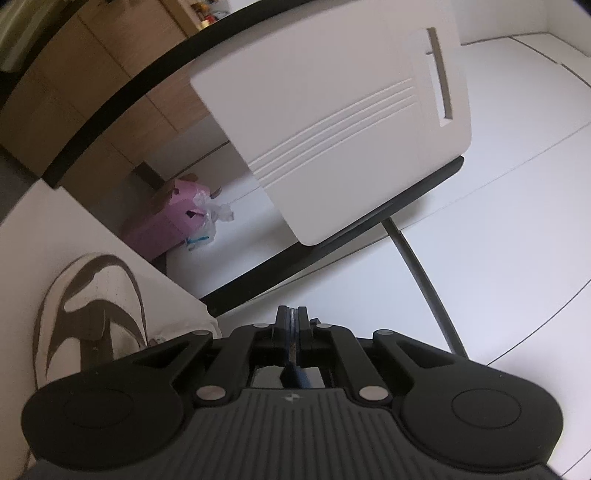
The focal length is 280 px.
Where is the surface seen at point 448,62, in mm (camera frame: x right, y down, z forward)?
(214, -253, 270)

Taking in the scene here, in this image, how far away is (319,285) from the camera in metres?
0.622

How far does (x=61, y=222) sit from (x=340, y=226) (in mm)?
364

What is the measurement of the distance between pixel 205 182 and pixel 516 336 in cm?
107.6

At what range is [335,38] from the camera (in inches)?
8.83

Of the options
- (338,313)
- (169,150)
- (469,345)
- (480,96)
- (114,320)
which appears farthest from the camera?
(169,150)

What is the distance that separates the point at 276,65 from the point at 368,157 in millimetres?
170

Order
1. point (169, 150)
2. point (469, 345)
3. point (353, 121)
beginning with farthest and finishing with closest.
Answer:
point (169, 150), point (469, 345), point (353, 121)

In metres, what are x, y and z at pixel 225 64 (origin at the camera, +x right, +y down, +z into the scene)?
(-0.063, -0.172, 0.215)

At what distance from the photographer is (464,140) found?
369mm

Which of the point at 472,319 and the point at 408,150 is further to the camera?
the point at 472,319

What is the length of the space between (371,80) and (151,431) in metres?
0.344

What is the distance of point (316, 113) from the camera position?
279 mm

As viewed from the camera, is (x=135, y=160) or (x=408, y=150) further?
(x=135, y=160)

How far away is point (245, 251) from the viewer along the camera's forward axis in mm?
761

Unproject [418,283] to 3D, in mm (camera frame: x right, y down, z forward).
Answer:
(264, 76, 532)

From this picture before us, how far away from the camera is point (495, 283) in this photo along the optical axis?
1.503ft

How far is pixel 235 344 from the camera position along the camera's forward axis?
8.8 cm

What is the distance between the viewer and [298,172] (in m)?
0.322

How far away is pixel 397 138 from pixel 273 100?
179 mm

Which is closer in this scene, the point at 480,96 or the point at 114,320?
the point at 114,320

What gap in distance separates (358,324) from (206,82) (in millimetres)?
500

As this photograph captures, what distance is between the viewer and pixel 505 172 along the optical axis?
1.787 feet
